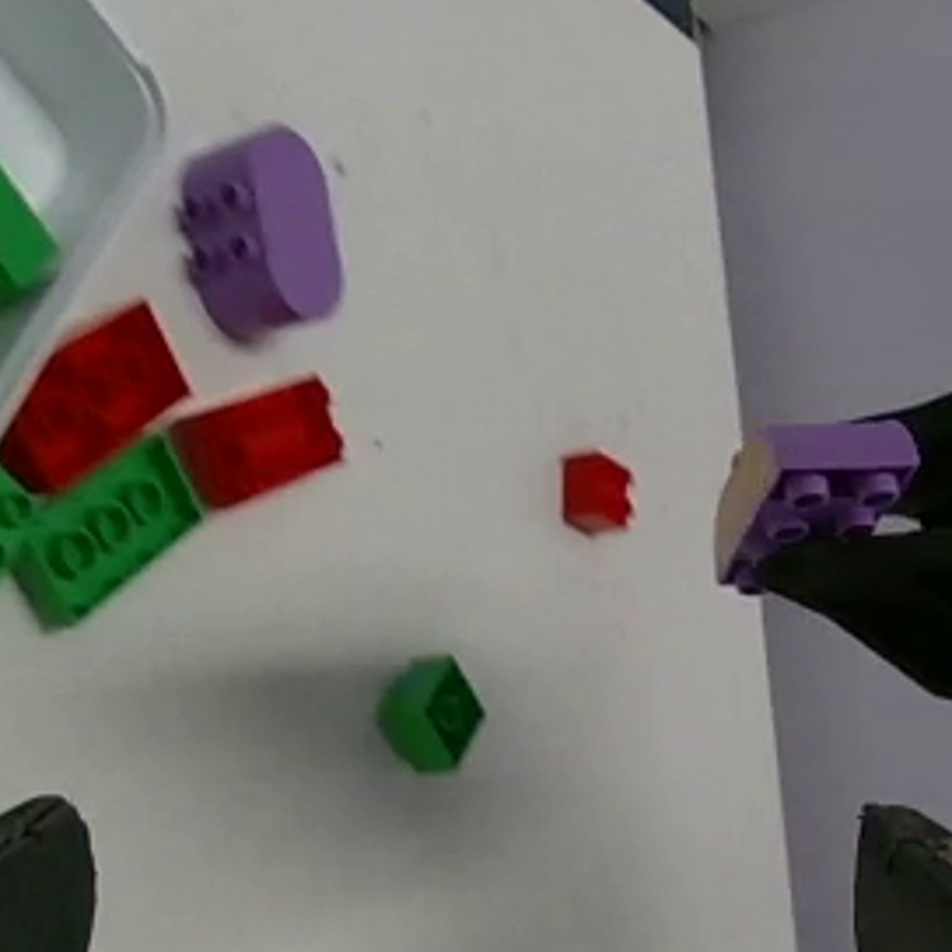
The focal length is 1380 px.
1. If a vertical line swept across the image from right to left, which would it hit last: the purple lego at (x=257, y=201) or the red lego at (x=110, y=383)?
The red lego.
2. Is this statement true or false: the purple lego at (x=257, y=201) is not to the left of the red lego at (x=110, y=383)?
True.
